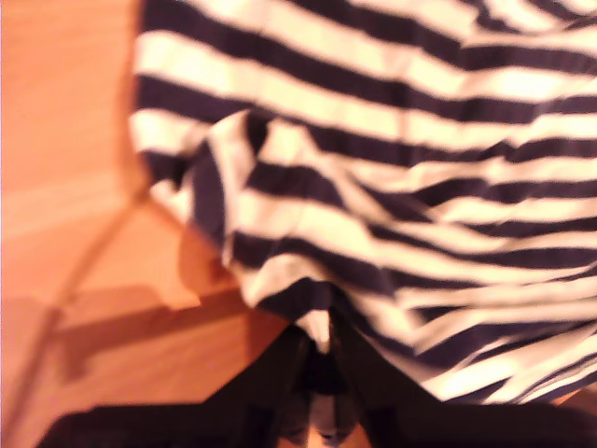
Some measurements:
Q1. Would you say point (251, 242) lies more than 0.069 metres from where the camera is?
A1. Yes.

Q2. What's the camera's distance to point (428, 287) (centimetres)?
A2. Around 17.0 centimetres.

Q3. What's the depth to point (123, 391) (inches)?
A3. Around 5.3 inches.

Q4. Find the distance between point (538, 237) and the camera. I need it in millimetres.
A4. Around 194 millimetres.

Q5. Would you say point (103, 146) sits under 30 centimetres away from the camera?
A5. Yes.

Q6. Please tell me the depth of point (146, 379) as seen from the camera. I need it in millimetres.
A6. Around 136 millimetres.

